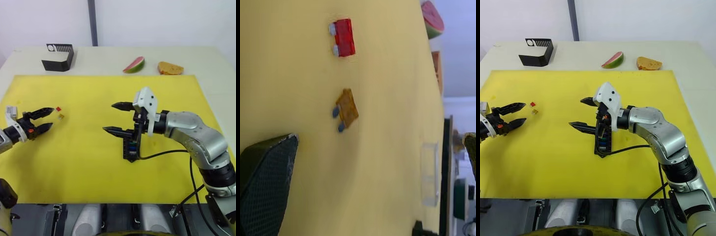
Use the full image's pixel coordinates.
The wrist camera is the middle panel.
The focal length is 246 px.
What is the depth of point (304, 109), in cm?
10.4
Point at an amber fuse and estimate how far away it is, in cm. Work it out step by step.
Position in the image: (346, 109)
Edge pixels: (339, 96), (349, 126)
Apparent size = sqrt((349 - 339)^2 + (126 - 96)^2) = 32 px
Physical size ≈ 1.8 cm
Distance from the camera = focal length * physical size / apparent size = 246 * 1.8 / 32 = 13.8 cm
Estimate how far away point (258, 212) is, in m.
0.06
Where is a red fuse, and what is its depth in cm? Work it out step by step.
Position in the image: (343, 36)
Edge pixels: (339, 20), (344, 56)
Apparent size = sqrt((344 - 339)^2 + (56 - 20)^2) = 36 px
Physical size ≈ 1.8 cm
Distance from the camera = focal length * physical size / apparent size = 246 * 1.8 / 36 = 12.3 cm
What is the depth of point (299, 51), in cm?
10.1
